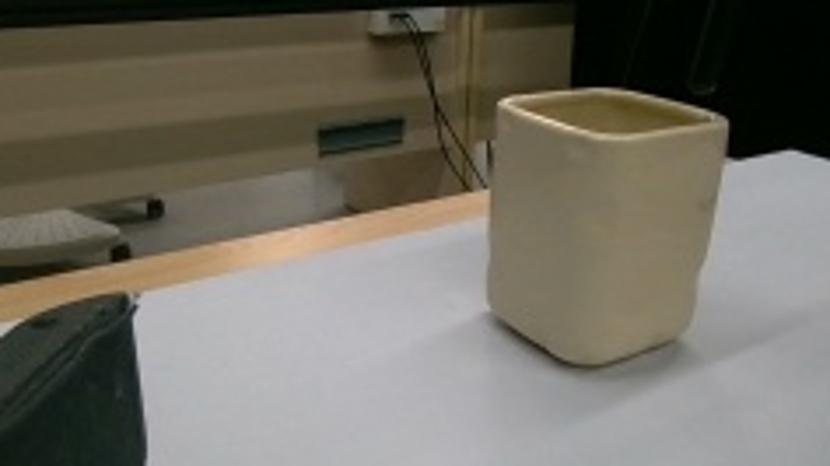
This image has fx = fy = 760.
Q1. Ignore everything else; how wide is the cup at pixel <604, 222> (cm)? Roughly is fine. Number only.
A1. 9

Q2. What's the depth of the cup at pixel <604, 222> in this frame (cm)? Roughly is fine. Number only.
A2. 30

